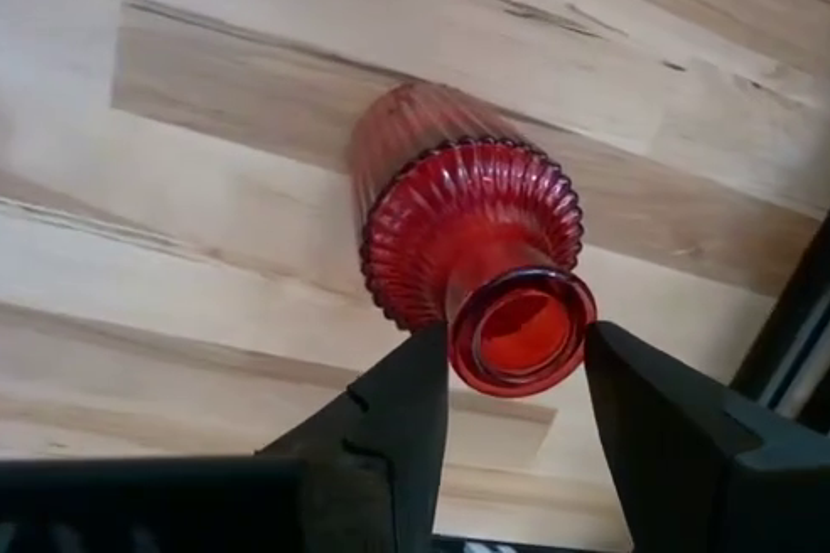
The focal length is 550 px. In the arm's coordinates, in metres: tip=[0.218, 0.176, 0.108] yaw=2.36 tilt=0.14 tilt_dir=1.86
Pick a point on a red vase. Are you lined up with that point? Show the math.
Red vase: at (476, 284)
Spot straight below the gripper: (524, 324)
Gap right in the image ~ -0.009 m
Gap up in the image ~ 0.009 m
Image right, in the arm's axes = (cos(yaw), sin(yaw)) = (cos(2.36), sin(2.36)) = (-0.710, 0.704)
Image up, in the arm's axes = (-sin(yaw), cos(yaw)) = (-0.704, -0.710)
Move = gap right * image right + gap up * image up = -0.009 * (-0.710, 0.704) + 0.009 * (-0.704, -0.710) = (0.000, -0.013) m
Goal = tip + move = (0.218, 0.176) + (0.000, -0.013) = (0.218, 0.163) m
Distance to move = sqrt(0.000**2 + (-0.013)**2) = 0.013 m
Lined up (within 0.02 m)? 0.013 < 0.02, so yes
